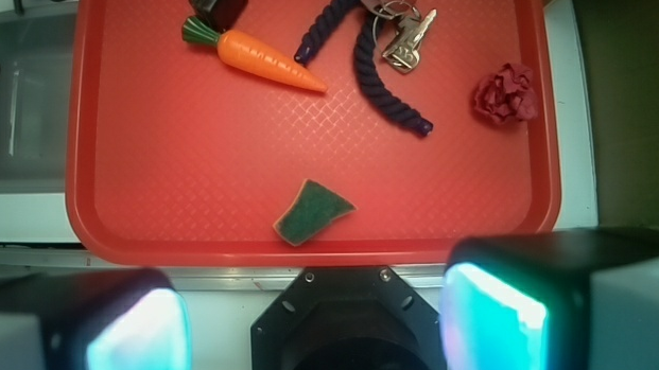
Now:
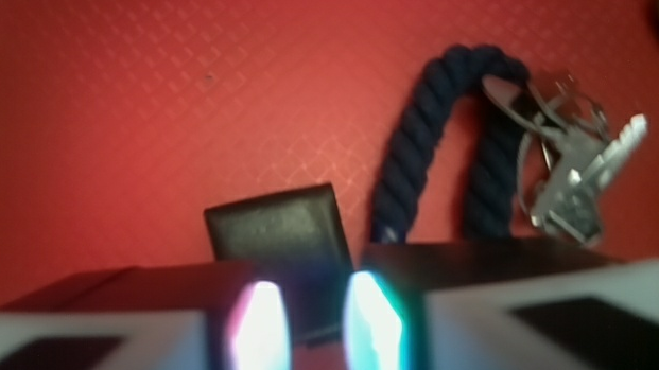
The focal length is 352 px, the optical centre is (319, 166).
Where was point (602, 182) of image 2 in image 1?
[416, 40]
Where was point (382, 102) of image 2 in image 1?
[321, 11]
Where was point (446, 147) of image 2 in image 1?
[347, 28]
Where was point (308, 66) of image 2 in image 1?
out of view
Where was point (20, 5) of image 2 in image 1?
out of view
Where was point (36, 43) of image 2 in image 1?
out of view
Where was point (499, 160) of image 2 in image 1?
[368, 31]
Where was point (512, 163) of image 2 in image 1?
[373, 32]
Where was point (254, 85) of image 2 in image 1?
[262, 4]
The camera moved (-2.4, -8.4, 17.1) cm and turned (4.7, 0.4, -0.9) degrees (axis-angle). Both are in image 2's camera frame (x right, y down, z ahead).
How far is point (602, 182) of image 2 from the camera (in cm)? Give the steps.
Match in image 1: (416, 40)
Lens distortion: too large to triangulate
Depth ≈ 12.0 cm
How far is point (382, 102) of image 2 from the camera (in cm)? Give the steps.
Match in image 1: (321, 11)
Lens distortion: small
With the camera's turn undone = (321, 11) rotated by (-4.7, -0.4, 0.9) degrees = (321, 44)
Parallax in x = 321 − 382 = -61 px
Pixels from centre = 321 − 319 = 2 px
Depth = (focal length × move right − pixels from centre × move ahead) / parallax = (352 × (-2.4) − 2 × 17.1) / (-61) = (-844.8 − 34.2) / (-61) = -879 / (-61) = 14.4 cm
